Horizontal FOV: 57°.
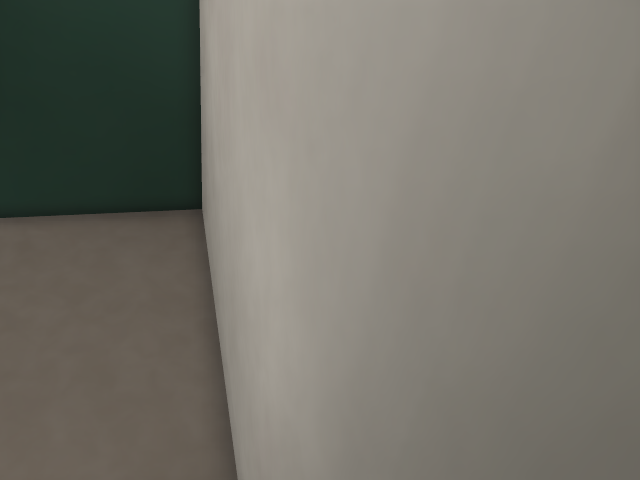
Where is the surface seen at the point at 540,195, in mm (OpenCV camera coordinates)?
(40, -8, 107)

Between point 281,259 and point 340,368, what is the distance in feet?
0.418

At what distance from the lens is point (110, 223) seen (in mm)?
1093

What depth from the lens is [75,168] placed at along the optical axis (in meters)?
1.037

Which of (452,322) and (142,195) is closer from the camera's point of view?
(452,322)

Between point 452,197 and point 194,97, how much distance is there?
0.926 metres

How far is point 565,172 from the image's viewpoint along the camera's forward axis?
100 millimetres

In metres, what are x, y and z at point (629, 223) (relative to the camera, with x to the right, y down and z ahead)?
(0.046, -0.002, 0.087)

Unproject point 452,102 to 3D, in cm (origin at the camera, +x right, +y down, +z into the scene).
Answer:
(3.1, -3.2, 13.7)

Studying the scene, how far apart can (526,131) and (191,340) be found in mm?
849

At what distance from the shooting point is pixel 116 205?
1.107m

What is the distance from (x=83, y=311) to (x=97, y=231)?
0.199 meters

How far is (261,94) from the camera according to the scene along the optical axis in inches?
15.63

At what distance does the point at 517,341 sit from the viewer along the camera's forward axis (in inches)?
4.61

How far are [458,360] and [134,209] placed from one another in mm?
1059

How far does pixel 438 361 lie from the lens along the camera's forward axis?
0.153m

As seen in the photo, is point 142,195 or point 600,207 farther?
point 142,195

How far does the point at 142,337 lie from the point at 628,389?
0.880 metres

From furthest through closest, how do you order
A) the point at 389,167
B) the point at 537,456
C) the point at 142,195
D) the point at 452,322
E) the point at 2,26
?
the point at 142,195 > the point at 2,26 > the point at 389,167 > the point at 452,322 > the point at 537,456

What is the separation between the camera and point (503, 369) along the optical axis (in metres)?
0.123

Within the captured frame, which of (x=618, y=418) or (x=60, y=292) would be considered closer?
(x=618, y=418)

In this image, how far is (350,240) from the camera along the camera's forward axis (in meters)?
0.221

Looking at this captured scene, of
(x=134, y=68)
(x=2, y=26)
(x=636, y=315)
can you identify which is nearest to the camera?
(x=636, y=315)
